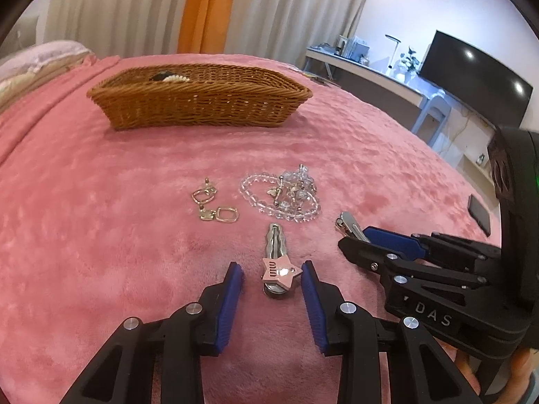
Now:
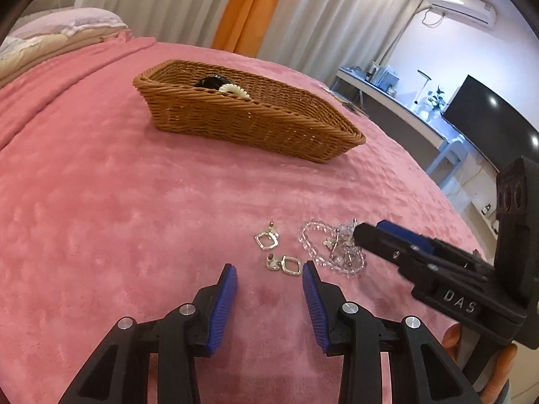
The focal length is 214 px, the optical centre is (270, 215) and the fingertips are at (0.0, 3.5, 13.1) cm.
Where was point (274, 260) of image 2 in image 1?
[207, 211]
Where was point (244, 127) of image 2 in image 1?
[188, 108]
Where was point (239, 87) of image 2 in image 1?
[180, 76]
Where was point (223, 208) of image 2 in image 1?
[164, 177]
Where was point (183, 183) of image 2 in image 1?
[132, 165]
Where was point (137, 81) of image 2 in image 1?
[90, 92]
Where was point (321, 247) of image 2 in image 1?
[263, 196]
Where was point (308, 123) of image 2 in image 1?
[244, 87]
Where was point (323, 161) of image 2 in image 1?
[275, 125]
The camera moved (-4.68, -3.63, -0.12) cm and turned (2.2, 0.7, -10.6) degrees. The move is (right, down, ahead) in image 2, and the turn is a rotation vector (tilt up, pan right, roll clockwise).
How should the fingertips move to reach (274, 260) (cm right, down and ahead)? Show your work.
Match in image 1: (207, 211)
Lens distortion: small
With the camera's turn undone = (207, 211) rotated by (-2.2, -0.7, 10.6) degrees = (205, 207)
Parallax in x = 205 - 274 = -69 px
Pixels from centre = 205 - 270 = -65 px
Depth = (focal length * move right - pixels from centre * move ahead) / parallax = (214 * (-4.68) - (-65) * (-0.12)) / (-69) = (-1001.52 - 7.8) / (-69) = -1009.32 / (-69) = 14.6 cm
Right of the camera = (x - centre x) * depth / focal length = (274 - 270) * 14.6 / 214 = 0.3 cm
Down from the camera = (y - centre y) * depth / focal length = (260 - 215) * 14.6 / 214 = 3.1 cm
Offset = (right, down, depth) - fingertips = (0.3, 3.1, 14.6) - (0.0, 3.5, 13.1) = (0.3, -0.4, 1.5) cm
Would the fingertips close on that exact spot? no
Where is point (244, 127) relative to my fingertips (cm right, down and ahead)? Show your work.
Match in image 1: (188, 108)
Lens distortion: too large to triangulate
Depth ≈ 21.8 cm
Right of the camera ≈ -2.9 cm
Down from the camera ≈ -9.6 cm
Offset = (right, down, depth) - fingertips = (-2.9, -9.6, 21.8) - (0.0, 3.5, 13.1) = (-2.9, -13.1, 8.7) cm
Would the fingertips close on that exact spot? no
